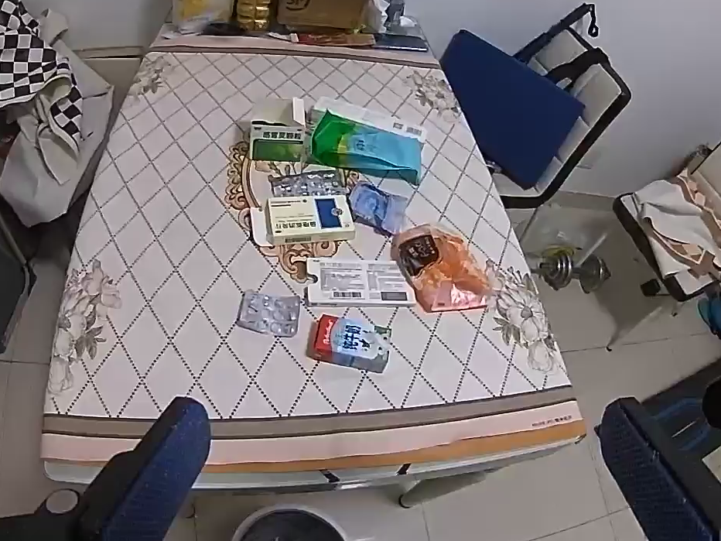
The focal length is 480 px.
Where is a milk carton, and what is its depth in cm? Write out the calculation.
Position in the image: (350, 343)
Edges: (311, 333), (389, 349)
Span in pixels = sqrt((389 - 311)^2 + (349 - 333)^2) = 80 px
True span: about 7.5 cm
Distance from the camera = focal length * true span / span in pixels = 480 * 7.5 / 80 = 45.0 cm
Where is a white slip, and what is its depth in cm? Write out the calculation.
Position in the image: (360, 282)
Edges: (307, 284), (405, 281)
Span in pixels = sqrt((405 - 307)^2 + (284 - 281)^2) = 98 px
True span: about 10.5 cm
Distance from the camera = focal length * true span / span in pixels = 480 * 10.5 / 98 = 51.4 cm
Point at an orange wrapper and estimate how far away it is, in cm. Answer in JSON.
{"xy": [442, 268], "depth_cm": 53.6}
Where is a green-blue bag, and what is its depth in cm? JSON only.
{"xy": [365, 142], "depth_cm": 61.7}
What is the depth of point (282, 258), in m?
0.498
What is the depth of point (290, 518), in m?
0.812
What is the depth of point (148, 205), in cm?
49.2
